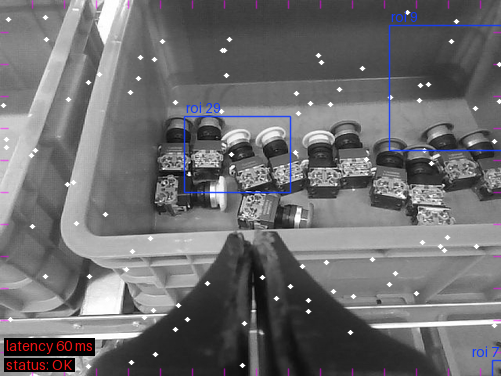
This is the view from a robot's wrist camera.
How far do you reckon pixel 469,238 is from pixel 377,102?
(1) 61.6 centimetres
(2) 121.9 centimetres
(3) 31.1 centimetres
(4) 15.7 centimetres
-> 3
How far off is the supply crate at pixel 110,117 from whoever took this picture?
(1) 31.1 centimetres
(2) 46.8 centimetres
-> 1
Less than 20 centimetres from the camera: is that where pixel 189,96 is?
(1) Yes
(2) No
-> 2
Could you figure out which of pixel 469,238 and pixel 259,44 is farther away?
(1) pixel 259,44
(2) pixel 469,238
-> 1
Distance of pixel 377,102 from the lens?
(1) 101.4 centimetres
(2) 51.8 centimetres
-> 2
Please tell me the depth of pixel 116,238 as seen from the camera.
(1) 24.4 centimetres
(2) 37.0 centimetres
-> 1
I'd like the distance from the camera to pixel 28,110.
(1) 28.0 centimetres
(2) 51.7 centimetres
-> 2
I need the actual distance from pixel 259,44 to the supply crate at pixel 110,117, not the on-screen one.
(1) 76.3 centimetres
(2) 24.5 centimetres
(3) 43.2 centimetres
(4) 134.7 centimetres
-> 2
